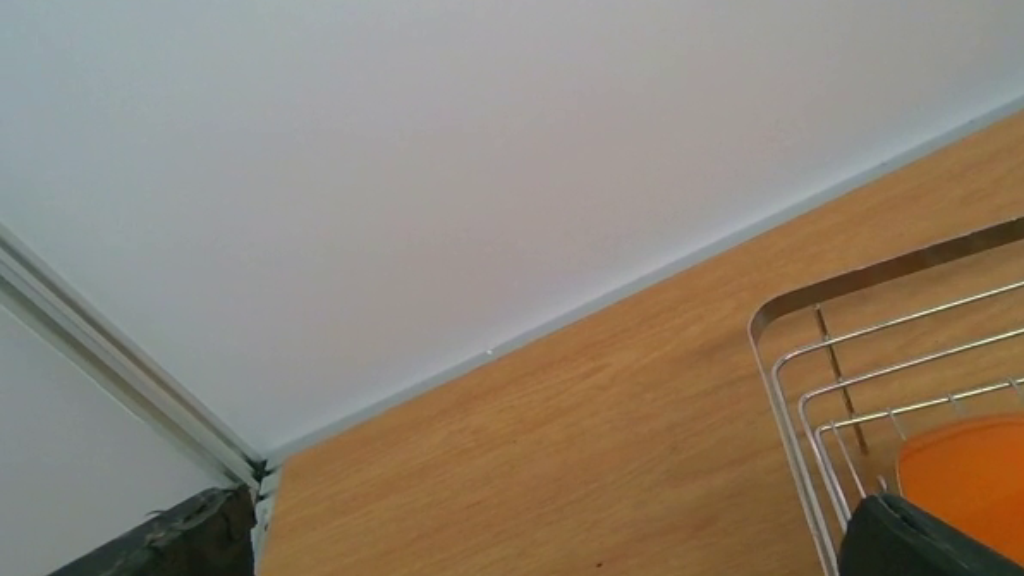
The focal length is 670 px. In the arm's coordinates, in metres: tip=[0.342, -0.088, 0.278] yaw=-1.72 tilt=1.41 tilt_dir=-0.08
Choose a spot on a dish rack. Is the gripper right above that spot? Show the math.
Dish rack: at (980, 322)
Going straight down, the gripper lands: below the image
Offset right in the image: about 0.167 m
Offset up in the image: about 0.264 m
Image right, in the arm's axes = (cos(yaw), sin(yaw)) = (cos(-1.72), sin(-1.72)) = (-0.149, -0.989)
Image up, in the arm's axes = (-sin(yaw), cos(yaw)) = (0.989, -0.149)
Move = offset right * image right + offset up * image up = 0.167 * (-0.149, -0.989) + 0.264 * (0.989, -0.149) = (0.236, -0.204) m
New position = tip + move = (0.342, -0.088) + (0.236, -0.204) = (0.578, -0.292) m
Length of the move = sqrt(0.236^2 + (-0.204)^2) = 0.312 m
Lined up (within 0.02 m)? 0.312 >= 0.02, so no
